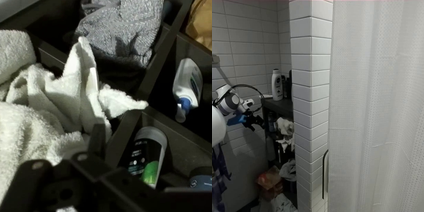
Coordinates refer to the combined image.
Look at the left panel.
The distance between the lens and the dark lid @ (210,172) is 356 mm.
A string stretched from the dark lid @ (210,172) to the grey towel @ (127,24) would measure 298 mm.
As far as I can tell, the white pump bottle @ (188,80) is 507 mm from the camera.
Of the grey towel @ (127,24) and point (0,141), the lower depth value goes to point (0,141).
Seen from the camera, point (204,161) lies at a depth of 359 mm.
